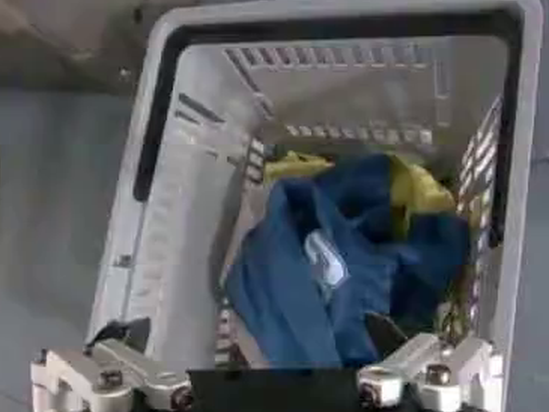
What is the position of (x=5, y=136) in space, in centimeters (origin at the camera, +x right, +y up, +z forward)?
(-46.2, 12.0, 81.9)

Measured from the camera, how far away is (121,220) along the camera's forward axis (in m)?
0.41

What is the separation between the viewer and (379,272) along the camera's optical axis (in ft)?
1.38

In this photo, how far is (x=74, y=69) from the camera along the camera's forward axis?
2.090ft

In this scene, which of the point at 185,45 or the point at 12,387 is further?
the point at 12,387

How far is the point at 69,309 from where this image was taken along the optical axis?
709 mm

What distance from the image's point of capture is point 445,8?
1.118 feet

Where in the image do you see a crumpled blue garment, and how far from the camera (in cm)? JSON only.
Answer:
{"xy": [336, 281], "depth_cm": 42.7}

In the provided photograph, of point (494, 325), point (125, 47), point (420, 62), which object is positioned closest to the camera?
point (494, 325)

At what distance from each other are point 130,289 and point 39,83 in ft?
1.60

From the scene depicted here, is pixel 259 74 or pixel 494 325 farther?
pixel 259 74

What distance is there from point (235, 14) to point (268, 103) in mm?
135

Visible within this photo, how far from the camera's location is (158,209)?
43.9cm

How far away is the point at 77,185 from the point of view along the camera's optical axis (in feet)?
2.44

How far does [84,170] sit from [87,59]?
21.5cm

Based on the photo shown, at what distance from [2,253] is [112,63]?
0.40 m

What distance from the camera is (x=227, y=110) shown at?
1.703 feet

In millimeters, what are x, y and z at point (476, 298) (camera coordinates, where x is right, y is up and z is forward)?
(142, -66, 361)
